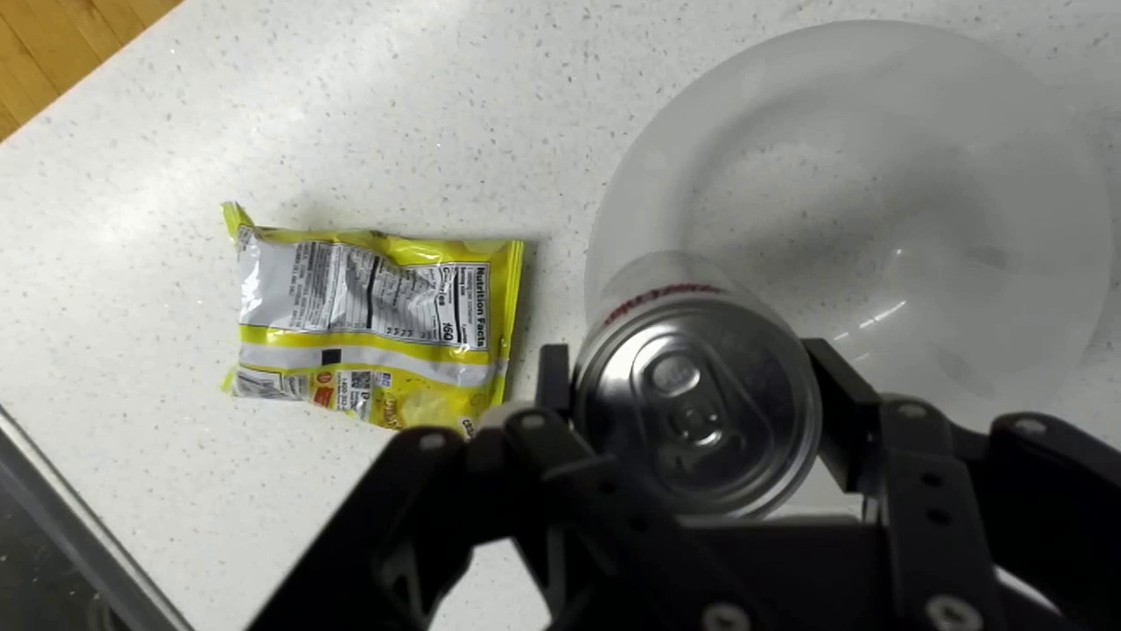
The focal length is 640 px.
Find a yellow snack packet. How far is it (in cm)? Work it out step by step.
Pixel: (377, 324)
Edges: (240, 306), (512, 342)
Span in the image = √((512 − 240)² + (342 − 306)²) = 274 px
Actual span ≈ 13.4 cm
Depth = focal length × actual span / span in the image = 640 × 13.4 / 274 = 31.3 cm
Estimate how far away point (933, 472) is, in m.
0.099
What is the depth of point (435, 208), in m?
0.349
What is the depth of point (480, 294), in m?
0.327
